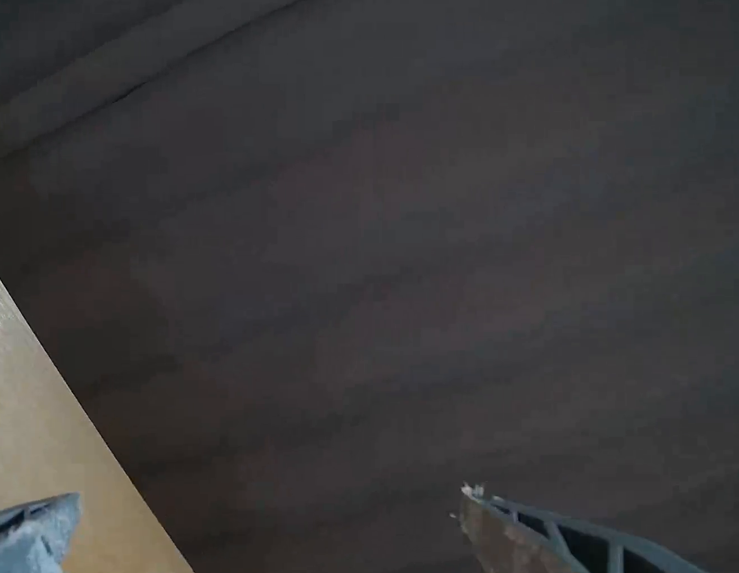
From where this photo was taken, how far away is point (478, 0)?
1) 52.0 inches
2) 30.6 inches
2)

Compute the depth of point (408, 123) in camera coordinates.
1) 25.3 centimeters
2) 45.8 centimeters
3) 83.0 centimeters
3)

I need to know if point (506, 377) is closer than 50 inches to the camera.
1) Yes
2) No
1)

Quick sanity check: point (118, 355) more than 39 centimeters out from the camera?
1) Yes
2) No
1)

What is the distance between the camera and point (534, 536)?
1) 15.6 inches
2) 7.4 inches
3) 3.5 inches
3)

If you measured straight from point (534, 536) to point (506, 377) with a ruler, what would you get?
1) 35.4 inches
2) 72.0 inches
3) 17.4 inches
1)

